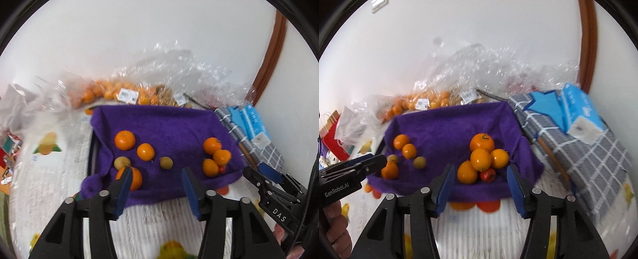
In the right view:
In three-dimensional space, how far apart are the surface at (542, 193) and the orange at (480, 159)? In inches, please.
about 4.6 inches
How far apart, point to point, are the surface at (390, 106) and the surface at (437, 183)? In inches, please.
about 16.1 inches
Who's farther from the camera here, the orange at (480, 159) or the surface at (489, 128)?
the surface at (489, 128)
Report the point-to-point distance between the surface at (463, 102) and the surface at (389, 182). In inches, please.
about 10.4 inches
